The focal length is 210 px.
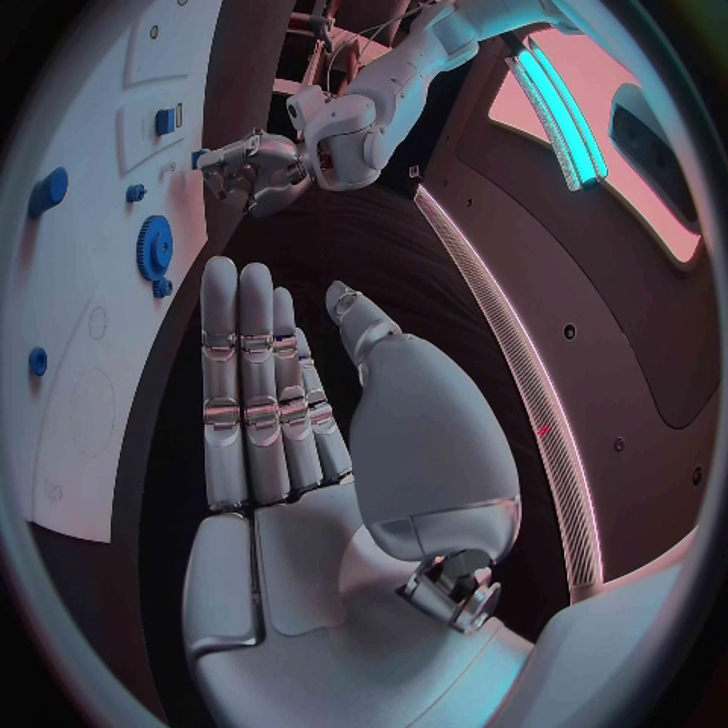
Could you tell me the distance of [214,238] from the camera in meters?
0.32

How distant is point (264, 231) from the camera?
100.6 centimetres

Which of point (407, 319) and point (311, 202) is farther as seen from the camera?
point (311, 202)

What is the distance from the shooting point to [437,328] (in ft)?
3.62

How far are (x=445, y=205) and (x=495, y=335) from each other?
4.842 feet

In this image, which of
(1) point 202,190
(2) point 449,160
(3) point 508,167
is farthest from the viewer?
(2) point 449,160

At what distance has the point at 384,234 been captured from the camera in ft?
4.86

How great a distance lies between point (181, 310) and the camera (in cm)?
24.7

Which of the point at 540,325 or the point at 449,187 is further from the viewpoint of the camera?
the point at 449,187

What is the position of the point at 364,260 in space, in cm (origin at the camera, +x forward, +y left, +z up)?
(118.4, -3.4, 50.8)

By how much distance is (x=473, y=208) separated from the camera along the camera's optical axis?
1598 mm

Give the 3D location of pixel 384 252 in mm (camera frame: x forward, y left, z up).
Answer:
(1325, -174, 617)

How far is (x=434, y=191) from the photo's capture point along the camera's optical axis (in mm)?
2184

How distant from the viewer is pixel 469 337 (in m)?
1.19

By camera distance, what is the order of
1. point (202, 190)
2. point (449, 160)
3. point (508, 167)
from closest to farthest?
point (202, 190)
point (508, 167)
point (449, 160)

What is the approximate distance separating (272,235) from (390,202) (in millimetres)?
1600

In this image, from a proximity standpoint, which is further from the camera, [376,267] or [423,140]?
[423,140]

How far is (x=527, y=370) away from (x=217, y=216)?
5.223 feet

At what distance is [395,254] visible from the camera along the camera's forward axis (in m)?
1.38

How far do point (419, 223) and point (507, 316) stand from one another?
1.28 m

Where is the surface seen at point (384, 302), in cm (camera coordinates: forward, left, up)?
(103.8, -13.1, 25.5)

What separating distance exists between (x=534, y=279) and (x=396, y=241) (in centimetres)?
106.1

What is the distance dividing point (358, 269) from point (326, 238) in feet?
0.91
